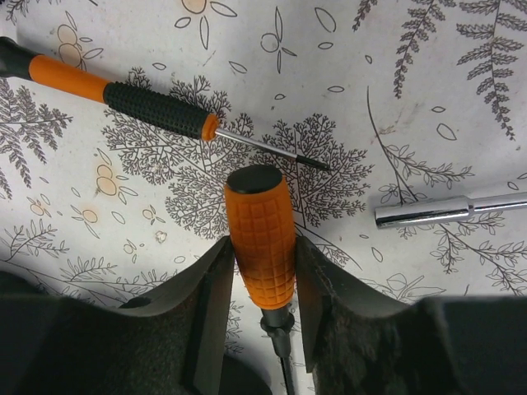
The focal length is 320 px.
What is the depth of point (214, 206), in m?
0.153
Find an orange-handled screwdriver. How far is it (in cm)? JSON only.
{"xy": [160, 110], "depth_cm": 12.5}
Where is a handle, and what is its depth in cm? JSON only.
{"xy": [257, 192], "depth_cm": 11.5}
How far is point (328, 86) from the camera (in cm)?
12.0
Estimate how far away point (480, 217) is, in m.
0.129
